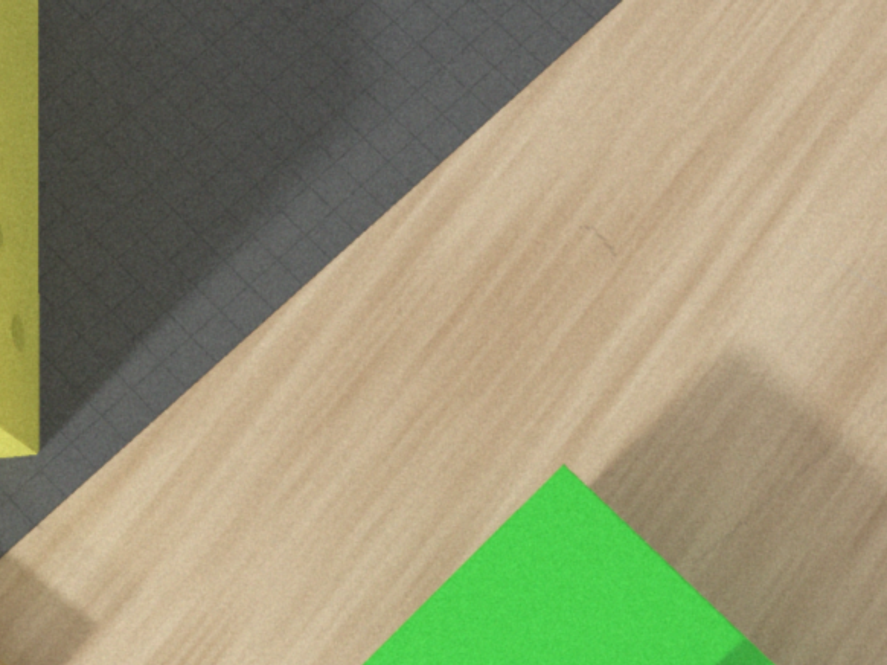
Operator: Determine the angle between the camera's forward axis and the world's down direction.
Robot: approximately 19°
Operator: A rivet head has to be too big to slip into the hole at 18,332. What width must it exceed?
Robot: approximately 0.008 metres
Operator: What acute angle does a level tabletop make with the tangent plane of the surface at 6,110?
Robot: approximately 90°
